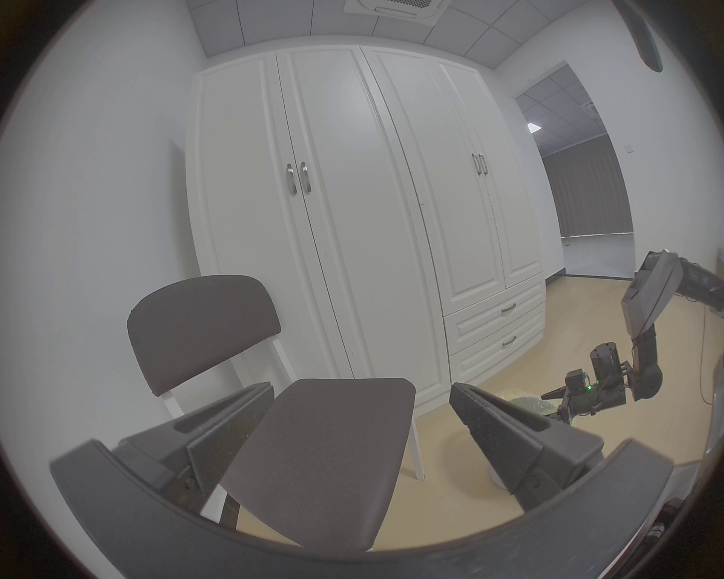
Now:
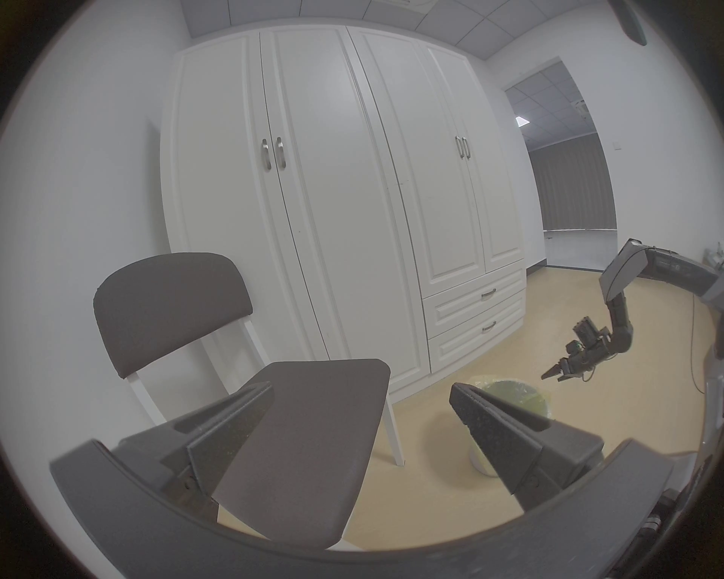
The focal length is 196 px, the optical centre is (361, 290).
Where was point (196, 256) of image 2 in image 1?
[227, 279]
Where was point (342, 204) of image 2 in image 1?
[365, 226]
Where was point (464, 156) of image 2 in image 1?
[481, 173]
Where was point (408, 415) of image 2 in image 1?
[429, 430]
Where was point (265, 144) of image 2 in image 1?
[290, 168]
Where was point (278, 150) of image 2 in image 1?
[303, 174]
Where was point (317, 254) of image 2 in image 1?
[343, 275]
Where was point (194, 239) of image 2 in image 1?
[223, 260]
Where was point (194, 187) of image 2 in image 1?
[222, 210]
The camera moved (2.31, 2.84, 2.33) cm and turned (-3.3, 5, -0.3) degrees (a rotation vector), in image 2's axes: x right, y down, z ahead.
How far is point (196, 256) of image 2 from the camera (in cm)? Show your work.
Match in image 1: (227, 279)
Lens distortion: too large to triangulate
Estimated depth ≈ 39.6 cm
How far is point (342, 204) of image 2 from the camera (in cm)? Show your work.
Match in image 1: (365, 226)
Lens distortion: small
Without the rotation = (365, 226) rotated by (3.3, -5, 0.3) degrees = (348, 213)
Parallax in y = 213 - 204 = 9 px, too small to triangulate
Estimated depth ≈ 60.2 cm
